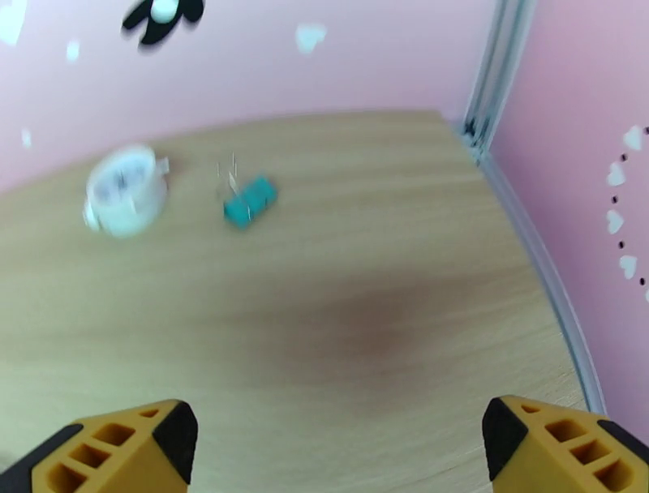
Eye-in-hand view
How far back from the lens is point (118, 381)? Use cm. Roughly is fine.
The camera is separated from point (118, 381) by 21cm.

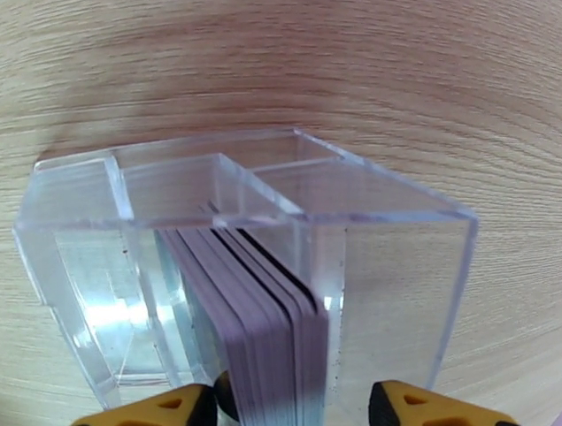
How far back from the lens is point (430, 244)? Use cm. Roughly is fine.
The camera is separated from point (430, 244) by 14cm.

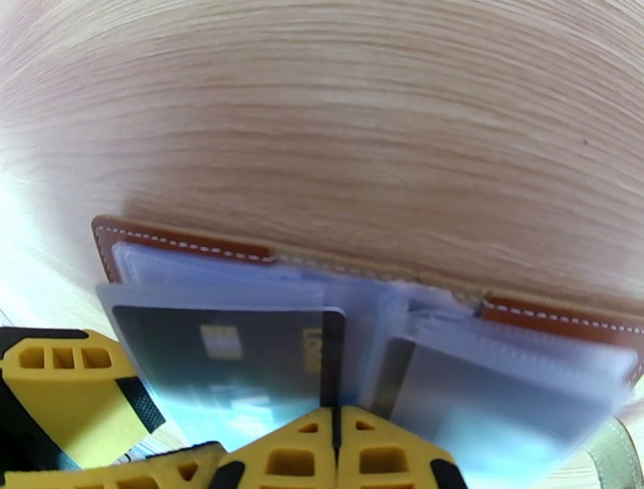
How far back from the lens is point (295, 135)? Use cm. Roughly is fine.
The camera is separated from point (295, 135) by 6cm.

